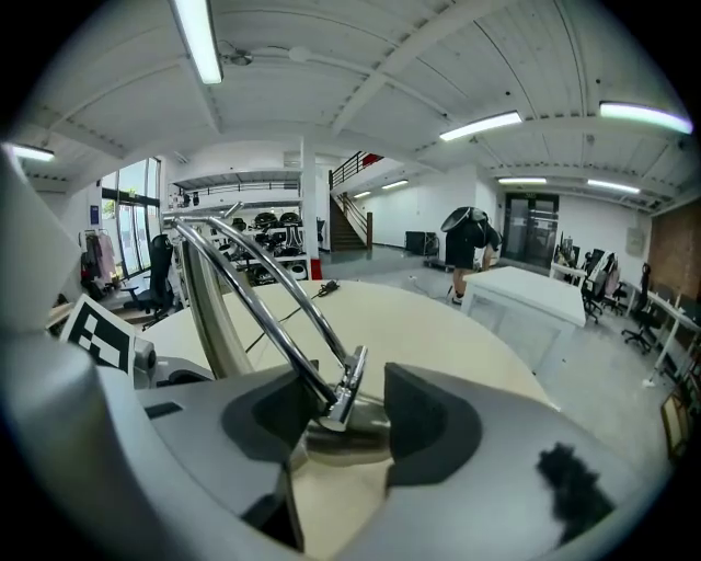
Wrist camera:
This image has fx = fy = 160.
What is the depth value of point (395, 358)? Reply in plain English.
Point (395, 358) sits about 0.30 metres away.

Does point (479, 309) or point (239, 220) sit farther from the camera? Reply in plain English.
Point (239, 220) lies farther out.

I'd like to know which is nearer the camera: point (425, 332) or point (448, 316). Reply in plain English.
That's point (425, 332).

Which of point (284, 172) or point (391, 141) is the shorter distance from the camera? Reply in plain English.
Pretty sure it's point (284, 172).

Measure how far point (425, 332) and point (448, 316) are from each other. Reply in plain English.
That's roughly 0.12 metres.

If you stretched a string from point (479, 309) straight to point (284, 172), how long would it be? Reply in plain English.
roughly 3.37 metres

Judging from the image, how far is point (239, 220) from point (395, 358)? Reply in plain English.
Straight line: 5.36 metres.

